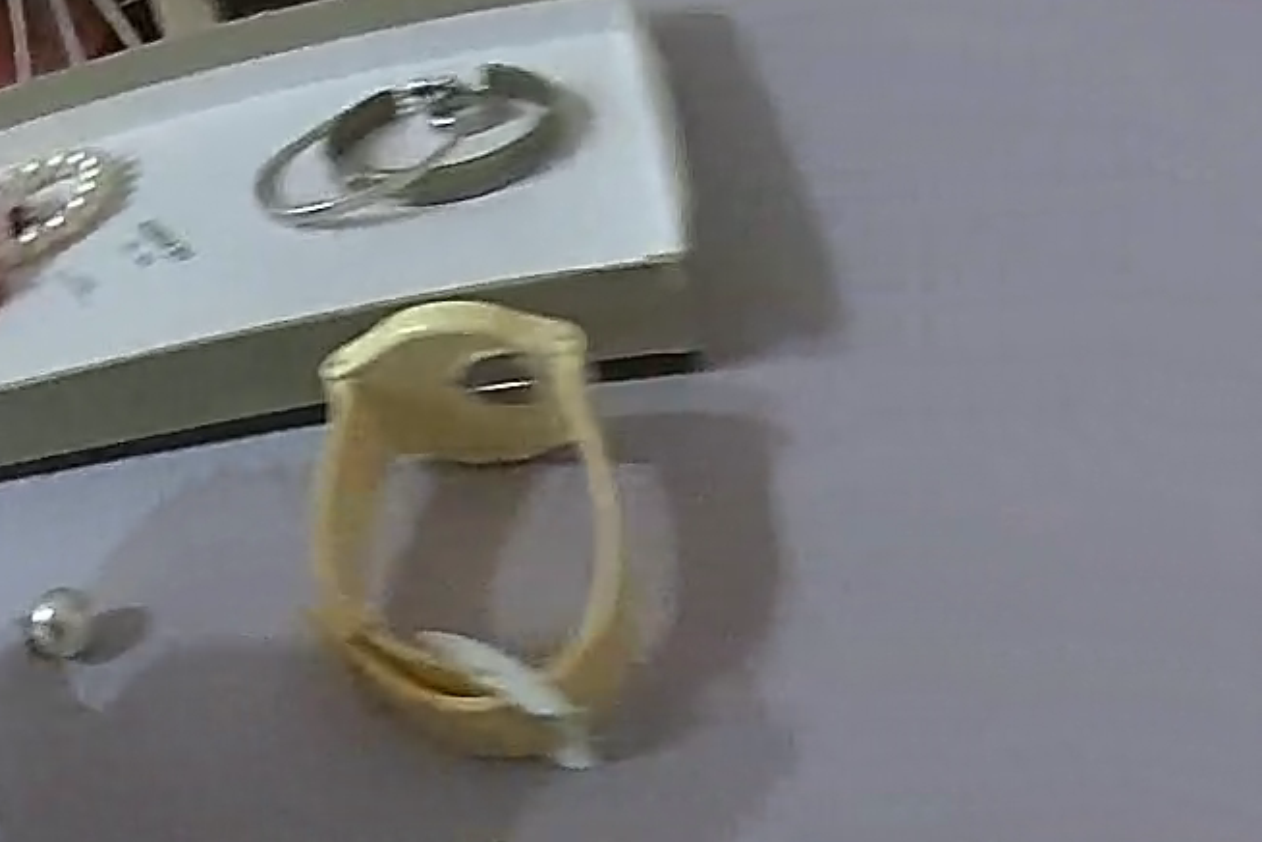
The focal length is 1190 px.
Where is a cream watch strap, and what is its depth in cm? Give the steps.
Pixel: (396, 391)
Edges: (472, 302), (472, 754)
Apparent size = 754 - 302 = 452 px
Actual size ~ 7.5 cm
Depth = focal length * actual size / apparent size = 1190 * 7.5 / 452 = 19.7 cm
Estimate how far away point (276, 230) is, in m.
0.303
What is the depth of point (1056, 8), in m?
0.329
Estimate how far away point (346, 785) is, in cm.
18.7
